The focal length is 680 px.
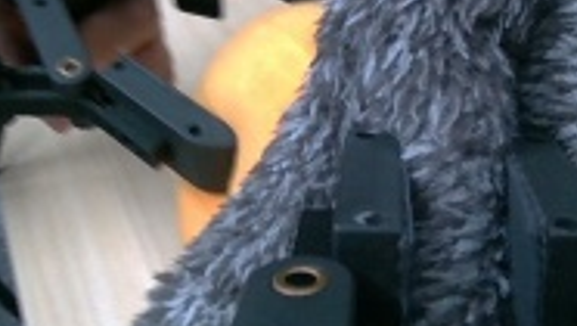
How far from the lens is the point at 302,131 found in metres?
0.098

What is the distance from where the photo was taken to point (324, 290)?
2.59 inches

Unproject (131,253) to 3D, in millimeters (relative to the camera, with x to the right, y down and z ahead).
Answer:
(-64, 37, 295)

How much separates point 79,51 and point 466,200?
11.8 cm

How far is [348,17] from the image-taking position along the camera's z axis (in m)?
0.095

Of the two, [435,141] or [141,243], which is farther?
[141,243]

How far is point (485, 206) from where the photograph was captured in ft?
0.271

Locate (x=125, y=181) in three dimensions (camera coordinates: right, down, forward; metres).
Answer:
(-0.074, 0.008, 0.327)

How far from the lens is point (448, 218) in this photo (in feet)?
0.270

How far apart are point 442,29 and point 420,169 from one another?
0.74 inches

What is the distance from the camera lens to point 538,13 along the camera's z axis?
0.089 m

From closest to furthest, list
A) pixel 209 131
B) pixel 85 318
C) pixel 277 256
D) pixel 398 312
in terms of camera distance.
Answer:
pixel 398 312, pixel 277 256, pixel 209 131, pixel 85 318

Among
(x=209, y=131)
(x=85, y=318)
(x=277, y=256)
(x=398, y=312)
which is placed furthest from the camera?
(x=85, y=318)

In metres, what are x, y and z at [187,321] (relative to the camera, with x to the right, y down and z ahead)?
(-0.013, 0.021, 0.094)

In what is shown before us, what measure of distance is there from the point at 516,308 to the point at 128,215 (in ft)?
0.828

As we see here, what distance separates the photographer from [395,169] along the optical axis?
0.081 metres

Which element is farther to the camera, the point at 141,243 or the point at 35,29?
the point at 141,243

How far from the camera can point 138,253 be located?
294 mm

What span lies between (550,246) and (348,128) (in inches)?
1.32

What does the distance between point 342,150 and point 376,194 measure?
1.2 centimetres

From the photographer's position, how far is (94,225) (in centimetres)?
31.6

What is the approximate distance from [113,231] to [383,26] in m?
0.240

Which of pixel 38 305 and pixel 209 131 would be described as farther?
pixel 38 305
